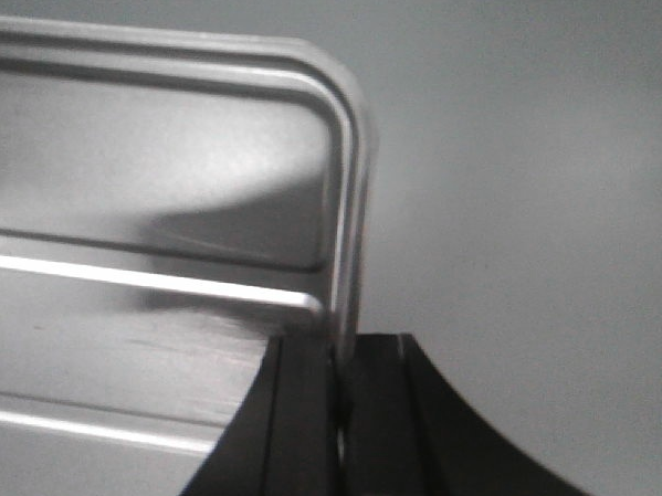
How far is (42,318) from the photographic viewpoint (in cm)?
14.9

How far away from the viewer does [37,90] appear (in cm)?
13.1

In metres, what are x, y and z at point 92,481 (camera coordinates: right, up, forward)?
(-0.069, -0.068, 0.164)

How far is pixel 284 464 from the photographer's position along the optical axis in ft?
0.256

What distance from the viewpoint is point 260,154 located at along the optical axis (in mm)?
127

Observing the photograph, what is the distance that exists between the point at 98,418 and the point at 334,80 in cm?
11.6

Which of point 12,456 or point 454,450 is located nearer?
point 454,450

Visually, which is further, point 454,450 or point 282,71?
point 282,71

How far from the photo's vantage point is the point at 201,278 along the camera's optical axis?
0.138m

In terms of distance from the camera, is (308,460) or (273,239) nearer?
(308,460)

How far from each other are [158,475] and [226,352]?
47 mm

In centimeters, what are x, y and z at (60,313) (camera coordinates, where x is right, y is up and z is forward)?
(-7.2, -1.7, 14.8)

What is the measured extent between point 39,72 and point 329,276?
0.275ft

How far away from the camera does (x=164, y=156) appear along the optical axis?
0.132 meters

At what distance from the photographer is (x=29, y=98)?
132 millimetres

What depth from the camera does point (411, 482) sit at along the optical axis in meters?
0.079

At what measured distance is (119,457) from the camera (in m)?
0.161

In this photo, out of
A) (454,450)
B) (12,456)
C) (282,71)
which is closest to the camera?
(454,450)

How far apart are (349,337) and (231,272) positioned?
3.9 cm

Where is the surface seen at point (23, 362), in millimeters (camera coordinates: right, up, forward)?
(-85, -32, 154)

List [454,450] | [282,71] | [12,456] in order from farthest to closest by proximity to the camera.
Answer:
[12,456] > [282,71] > [454,450]

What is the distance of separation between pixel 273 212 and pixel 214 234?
0.016 meters

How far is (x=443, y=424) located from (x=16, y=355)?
126 mm
